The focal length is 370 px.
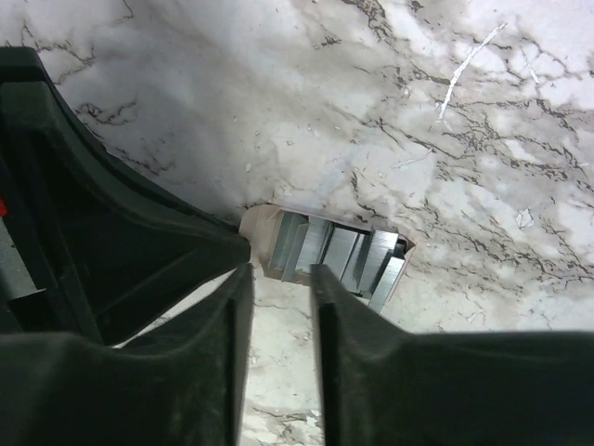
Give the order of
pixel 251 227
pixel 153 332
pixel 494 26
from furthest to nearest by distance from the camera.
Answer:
pixel 251 227, pixel 494 26, pixel 153 332

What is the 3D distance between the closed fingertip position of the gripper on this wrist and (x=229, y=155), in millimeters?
65

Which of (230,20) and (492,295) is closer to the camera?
(230,20)

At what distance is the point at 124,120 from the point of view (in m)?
0.17

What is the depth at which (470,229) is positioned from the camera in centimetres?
19.0

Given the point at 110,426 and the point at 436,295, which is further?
the point at 436,295

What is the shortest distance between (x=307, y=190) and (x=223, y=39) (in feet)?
0.25

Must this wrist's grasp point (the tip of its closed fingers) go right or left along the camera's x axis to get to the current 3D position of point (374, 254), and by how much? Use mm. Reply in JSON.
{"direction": "right", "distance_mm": 44}

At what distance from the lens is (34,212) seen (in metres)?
0.10

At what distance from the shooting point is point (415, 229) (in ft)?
0.63

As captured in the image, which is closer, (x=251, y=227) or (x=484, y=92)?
(x=484, y=92)

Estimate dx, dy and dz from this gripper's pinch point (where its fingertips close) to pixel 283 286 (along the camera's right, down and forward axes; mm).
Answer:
(-2, 18, 63)

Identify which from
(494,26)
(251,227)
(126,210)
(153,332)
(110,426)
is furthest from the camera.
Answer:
(251,227)

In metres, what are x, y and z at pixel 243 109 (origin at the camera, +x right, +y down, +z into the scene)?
(-0.025, -0.053, 0.167)

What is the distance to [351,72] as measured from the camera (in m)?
0.16

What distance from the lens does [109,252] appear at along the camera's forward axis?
0.430 ft

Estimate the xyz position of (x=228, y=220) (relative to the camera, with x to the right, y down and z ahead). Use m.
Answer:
(-0.037, -0.002, 0.194)

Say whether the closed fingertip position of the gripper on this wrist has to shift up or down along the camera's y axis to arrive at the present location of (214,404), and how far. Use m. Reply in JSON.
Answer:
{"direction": "down", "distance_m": 0.019}

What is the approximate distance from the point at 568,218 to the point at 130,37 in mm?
225

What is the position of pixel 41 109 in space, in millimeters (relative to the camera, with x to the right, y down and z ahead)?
(-62, -28, 87)

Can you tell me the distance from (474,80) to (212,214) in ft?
0.46

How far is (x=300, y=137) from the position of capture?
17.2 centimetres

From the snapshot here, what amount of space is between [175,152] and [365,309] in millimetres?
127

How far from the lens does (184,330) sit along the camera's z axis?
0.08 m

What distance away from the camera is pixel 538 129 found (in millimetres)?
165

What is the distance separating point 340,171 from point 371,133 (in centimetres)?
2.3

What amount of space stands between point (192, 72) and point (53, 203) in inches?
3.43
